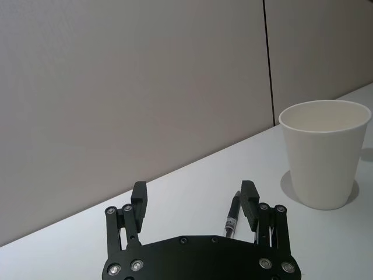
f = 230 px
depth to the pen holder near 323,154: 224 mm
the pen holder near 323,154 length estimate: 129 mm
depth at the thin black pen near 232,214: 292 mm
